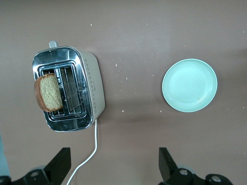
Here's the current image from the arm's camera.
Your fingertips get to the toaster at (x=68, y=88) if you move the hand 157 mm to the left, 53 mm up and 286 mm forward.
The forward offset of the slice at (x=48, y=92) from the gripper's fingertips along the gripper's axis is 251 mm.
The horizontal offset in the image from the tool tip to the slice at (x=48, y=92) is 201 mm to the left.
